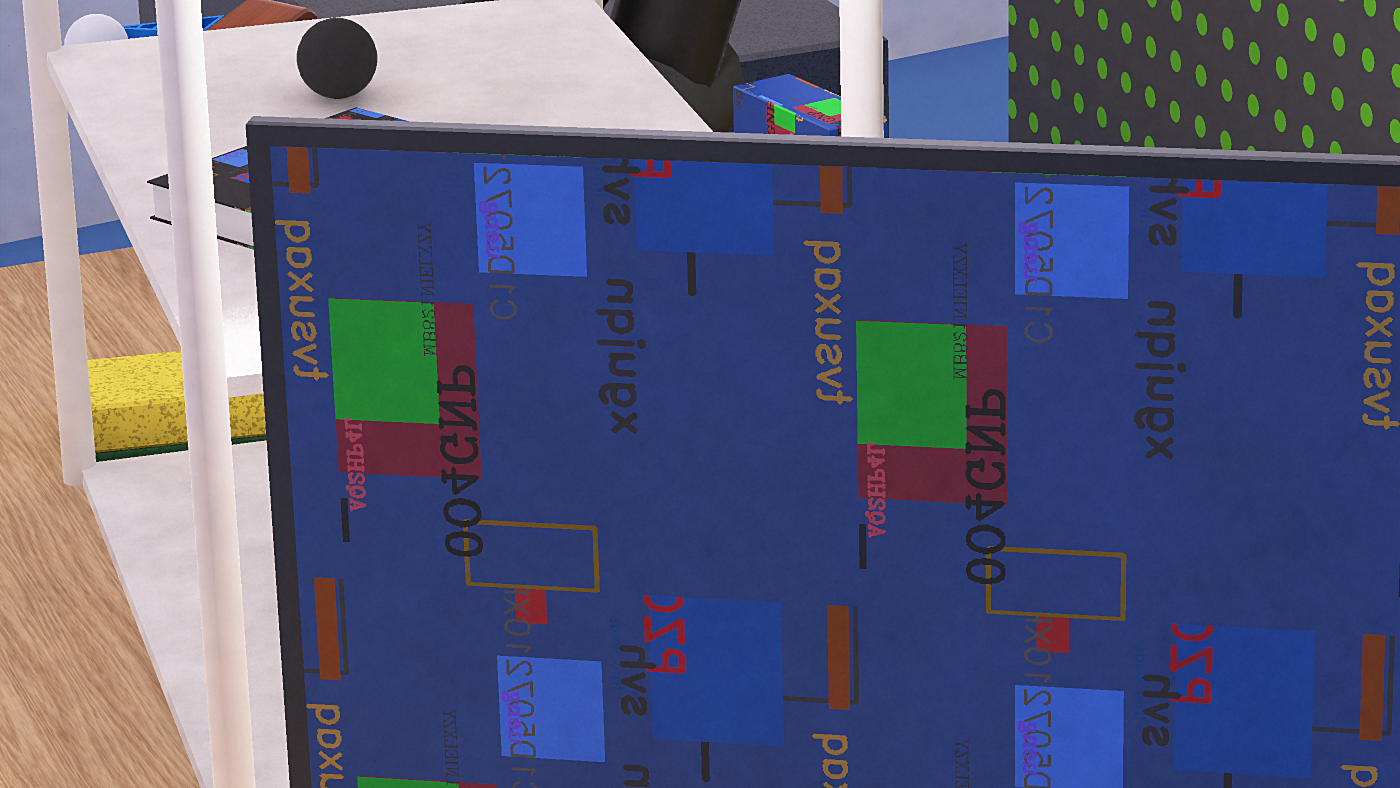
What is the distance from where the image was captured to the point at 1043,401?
1.620 m

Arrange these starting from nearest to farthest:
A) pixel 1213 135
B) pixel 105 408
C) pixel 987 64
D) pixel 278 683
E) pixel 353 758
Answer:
pixel 353 758 → pixel 278 683 → pixel 105 408 → pixel 1213 135 → pixel 987 64

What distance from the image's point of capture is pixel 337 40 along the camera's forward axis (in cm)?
217.5

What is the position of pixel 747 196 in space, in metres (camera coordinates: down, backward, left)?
(-0.071, -1.612, -0.017)

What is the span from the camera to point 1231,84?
8.668 feet

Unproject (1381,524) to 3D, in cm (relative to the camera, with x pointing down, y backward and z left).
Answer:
(4.7, -161.4, -24.7)

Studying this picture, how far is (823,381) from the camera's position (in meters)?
1.633

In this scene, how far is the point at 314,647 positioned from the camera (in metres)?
1.714

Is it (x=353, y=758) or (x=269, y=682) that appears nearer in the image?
(x=353, y=758)

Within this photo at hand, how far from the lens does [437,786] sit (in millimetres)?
1727

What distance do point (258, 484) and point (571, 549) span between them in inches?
27.21

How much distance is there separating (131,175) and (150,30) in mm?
661

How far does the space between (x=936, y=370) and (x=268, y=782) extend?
0.521m

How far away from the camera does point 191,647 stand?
84.93 inches

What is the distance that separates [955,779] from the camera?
168.4 centimetres

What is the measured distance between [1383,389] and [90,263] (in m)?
1.261

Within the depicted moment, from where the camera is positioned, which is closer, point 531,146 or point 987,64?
point 531,146

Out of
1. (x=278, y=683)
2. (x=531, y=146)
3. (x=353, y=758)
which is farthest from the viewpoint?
(x=278, y=683)

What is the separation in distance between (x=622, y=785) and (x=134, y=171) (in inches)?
20.63

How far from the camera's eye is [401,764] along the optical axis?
1.726m

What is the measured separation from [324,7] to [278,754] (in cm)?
148.4

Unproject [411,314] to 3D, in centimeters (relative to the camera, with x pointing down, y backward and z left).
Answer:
(-3.0, -165.4, 10.7)

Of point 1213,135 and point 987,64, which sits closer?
point 1213,135
